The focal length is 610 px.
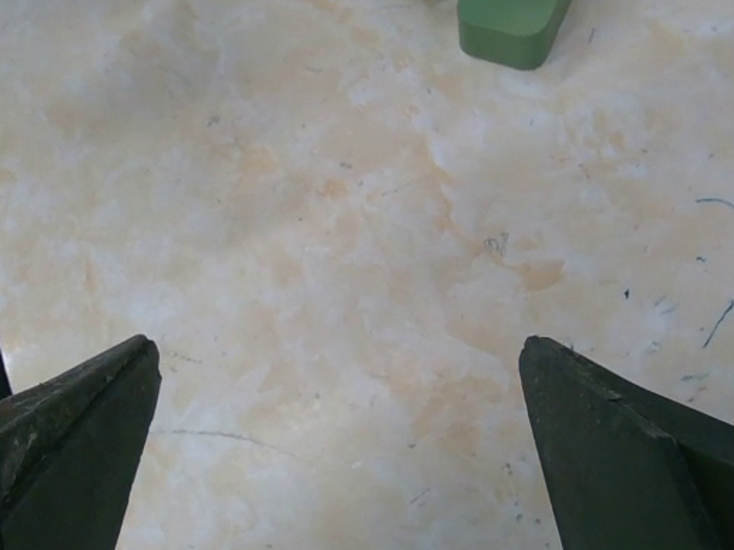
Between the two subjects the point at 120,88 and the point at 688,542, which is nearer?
the point at 688,542

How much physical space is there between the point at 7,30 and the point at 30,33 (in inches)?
0.75

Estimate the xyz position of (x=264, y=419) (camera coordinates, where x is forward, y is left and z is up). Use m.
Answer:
(0.297, 0.050, -0.070)

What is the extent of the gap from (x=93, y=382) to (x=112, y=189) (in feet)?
0.86

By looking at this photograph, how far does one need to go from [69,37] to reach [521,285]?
12.46 inches

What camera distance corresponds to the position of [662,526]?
0.09m

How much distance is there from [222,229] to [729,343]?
0.809ft

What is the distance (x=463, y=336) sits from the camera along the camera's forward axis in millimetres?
286

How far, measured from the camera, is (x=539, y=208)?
0.957ft

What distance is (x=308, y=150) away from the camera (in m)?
0.33

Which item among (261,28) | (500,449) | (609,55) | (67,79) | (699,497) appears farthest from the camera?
(67,79)

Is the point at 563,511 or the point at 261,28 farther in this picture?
the point at 261,28

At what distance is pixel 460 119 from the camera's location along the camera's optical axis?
12.20 inches

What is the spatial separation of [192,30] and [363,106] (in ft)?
0.40

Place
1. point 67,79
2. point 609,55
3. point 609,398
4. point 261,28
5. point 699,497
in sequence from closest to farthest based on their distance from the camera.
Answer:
point 699,497, point 609,398, point 609,55, point 261,28, point 67,79

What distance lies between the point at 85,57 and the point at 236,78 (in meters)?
0.11

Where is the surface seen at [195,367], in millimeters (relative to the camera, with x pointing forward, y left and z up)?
(311, 87, -47)

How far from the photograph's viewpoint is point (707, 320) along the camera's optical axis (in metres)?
0.27

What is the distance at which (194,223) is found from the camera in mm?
329

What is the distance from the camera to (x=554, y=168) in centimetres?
29.4

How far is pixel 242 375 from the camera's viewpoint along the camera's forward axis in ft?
1.00

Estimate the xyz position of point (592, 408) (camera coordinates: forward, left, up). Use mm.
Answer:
(107, -39, -23)

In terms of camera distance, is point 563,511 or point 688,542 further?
point 563,511
